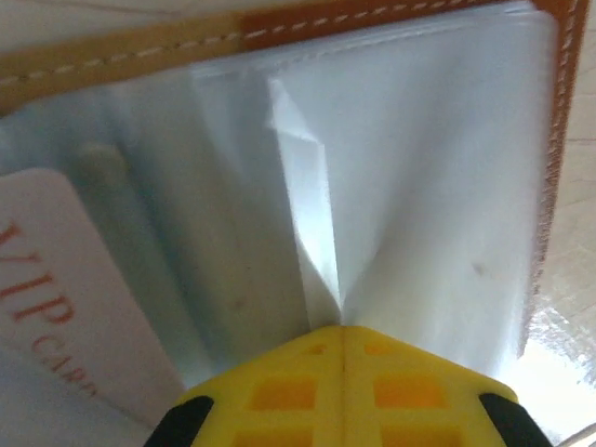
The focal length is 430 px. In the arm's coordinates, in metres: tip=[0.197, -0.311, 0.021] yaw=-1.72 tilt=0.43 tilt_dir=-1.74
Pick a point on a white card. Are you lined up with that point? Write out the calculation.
White card: at (54, 290)
Where the gripper would land: (341, 345)
Offset right in the image ≈ -0.045 m
Offset up in the image ≈ 0.036 m
Image right, in the arm's axes = (cos(yaw), sin(yaw)) = (cos(-1.72), sin(-1.72)) = (-0.149, -0.989)
Image up, in the arm's axes = (-sin(yaw), cos(yaw)) = (0.989, -0.149)
Move = offset right × image right + offset up × image up = -0.045 × (-0.149, -0.989) + 0.036 × (0.989, -0.149) = (0.042, 0.039) m
Target = tip + move = (0.197, -0.311) + (0.042, 0.039) = (0.239, -0.272) m
Length of the move = √(0.042² + 0.039²) = 0.057 m
Lined up (within 0.02 m)? 0.057 ≥ 0.02, so no
